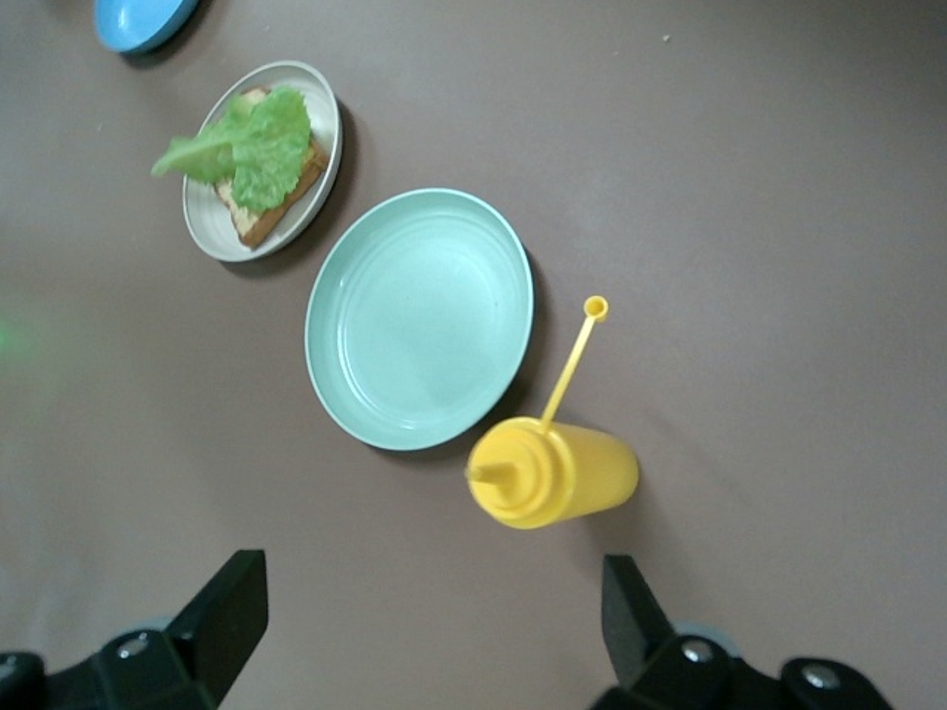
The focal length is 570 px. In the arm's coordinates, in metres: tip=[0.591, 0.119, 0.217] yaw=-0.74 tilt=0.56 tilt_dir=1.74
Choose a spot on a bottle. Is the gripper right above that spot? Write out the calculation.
Bottle: pixel (555, 471)
Where the gripper would land: (613, 517)
Offset right in the image ≈ 0.010 m, ignoring height (the point only appears left of the landing spot because of the viewpoint)
Offset up in the image ≈ 0.027 m
Image right, in the arm's axes = (cos(yaw), sin(yaw)) = (cos(-0.74), sin(-0.74)) = (0.738, -0.674)
Image up, in the arm's axes = (-sin(yaw), cos(yaw)) = (0.674, 0.738)
Move = offset right × image right + offset up × image up = 0.010 × (0.738, -0.674) + 0.027 × (0.674, 0.738) = (0.026, 0.013) m
Target = tip + move = (0.591, 0.119) + (0.026, 0.013) = (0.617, 0.132) m
Length of the move = √(0.026² + 0.013²) = 0.029 m
Lined up (within 0.02 m)? 0.029 ≥ 0.02, so no
